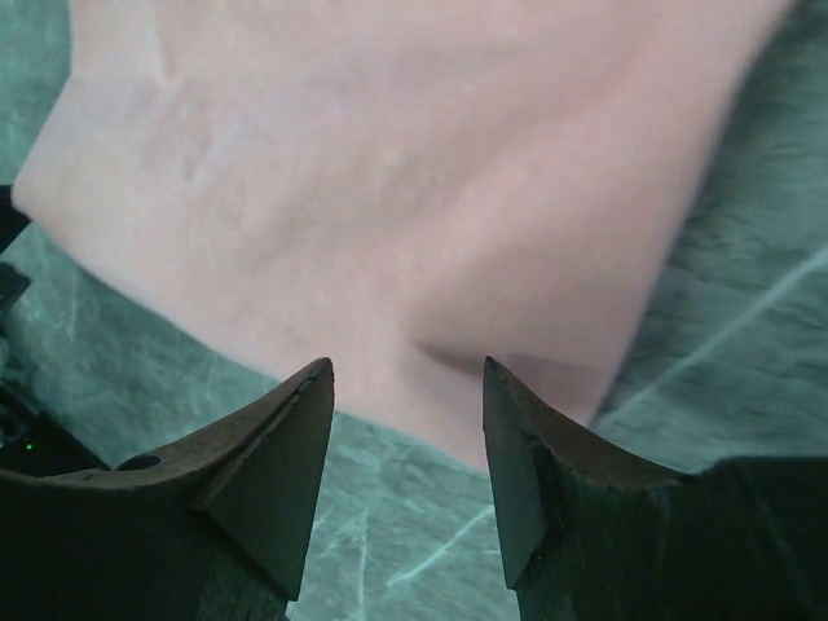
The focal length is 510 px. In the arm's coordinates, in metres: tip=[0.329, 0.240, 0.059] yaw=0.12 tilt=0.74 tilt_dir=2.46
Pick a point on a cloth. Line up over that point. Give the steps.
Cloth: pixel (404, 190)
Spot straight below the gripper: (439, 347)
Offset right in the picture: about -0.011 m
Offset up in the picture: about 0.050 m
Picture right, in the arm's axes = (cos(yaw), sin(yaw)) = (cos(0.12), sin(0.12)) = (0.993, 0.120)
Picture up, in the arm's axes = (-sin(yaw), cos(yaw)) = (-0.120, 0.993)
Move = offset right * picture right + offset up * picture up = -0.011 * (0.993, 0.120) + 0.050 * (-0.120, 0.993) = (-0.017, 0.048) m
Goal = tip + move = (0.329, 0.240) + (-0.017, 0.048) = (0.312, 0.288) m
Length of the move = sqrt((-0.017)^2 + 0.048^2) = 0.051 m
Lined up before the move (within 0.02 m)? 0.051 >= 0.02, so no
